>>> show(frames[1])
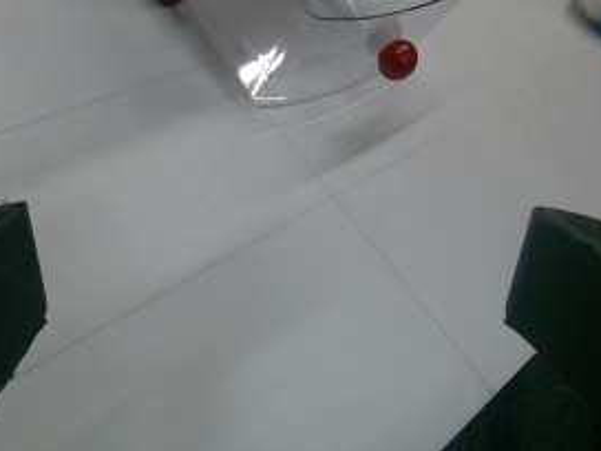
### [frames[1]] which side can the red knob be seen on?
right

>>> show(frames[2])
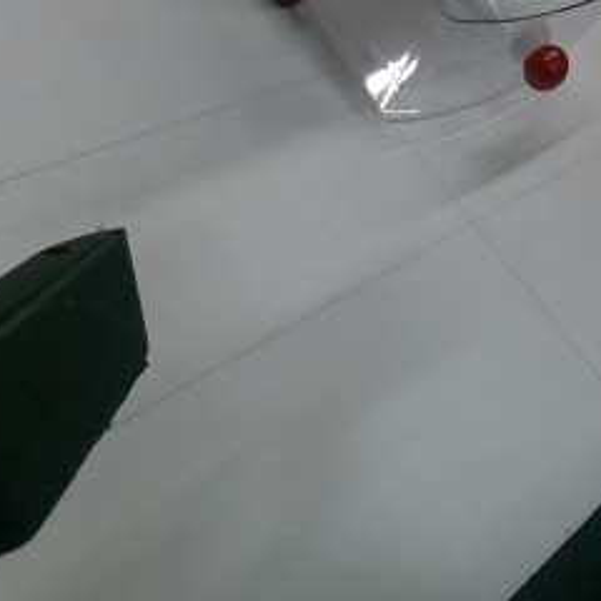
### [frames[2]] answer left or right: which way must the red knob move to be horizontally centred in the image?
left

